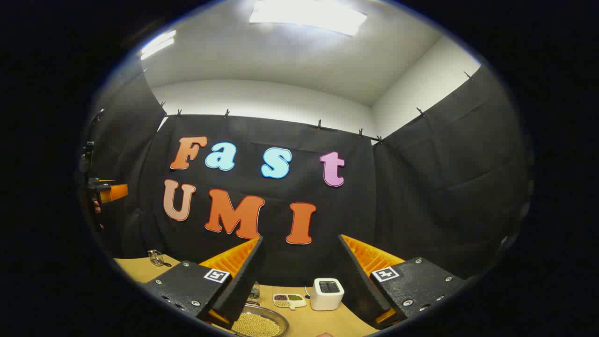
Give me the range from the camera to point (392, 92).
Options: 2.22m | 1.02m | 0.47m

2.22m

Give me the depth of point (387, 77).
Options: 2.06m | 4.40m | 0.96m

2.06m

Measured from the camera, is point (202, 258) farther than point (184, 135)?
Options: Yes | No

No

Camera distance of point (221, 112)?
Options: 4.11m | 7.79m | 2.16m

2.16m

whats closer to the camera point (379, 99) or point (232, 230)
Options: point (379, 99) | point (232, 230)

point (232, 230)

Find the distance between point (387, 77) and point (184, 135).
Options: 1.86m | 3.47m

3.47m

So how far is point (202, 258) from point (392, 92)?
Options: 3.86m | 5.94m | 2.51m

3.86m

